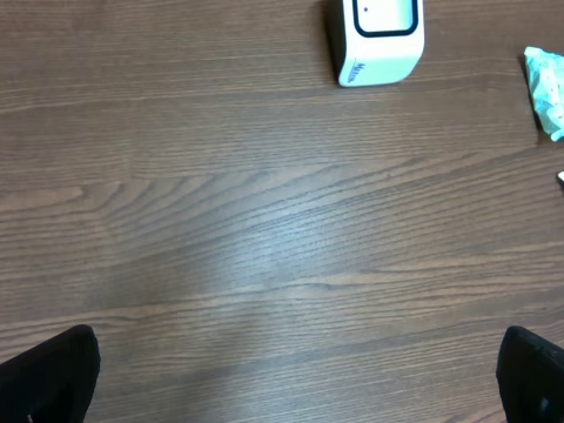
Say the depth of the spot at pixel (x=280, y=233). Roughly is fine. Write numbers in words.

Four hundred three millimetres.

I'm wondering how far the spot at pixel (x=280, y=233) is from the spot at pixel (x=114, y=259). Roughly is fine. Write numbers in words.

One hundred sixty-five millimetres.

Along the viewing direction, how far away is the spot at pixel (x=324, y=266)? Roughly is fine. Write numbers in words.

Four hundred three millimetres.

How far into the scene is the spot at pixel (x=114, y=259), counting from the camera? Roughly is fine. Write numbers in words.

Three hundred seventy-four millimetres.

